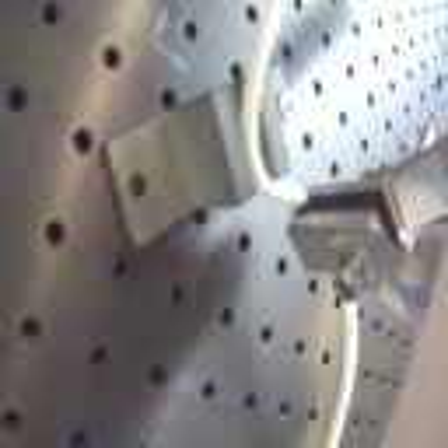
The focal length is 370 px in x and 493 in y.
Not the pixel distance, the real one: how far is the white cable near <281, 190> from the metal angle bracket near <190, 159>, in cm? Close to 3.4 centimetres.
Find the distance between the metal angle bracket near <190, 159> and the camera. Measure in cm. I'd say 13.1 centimetres.
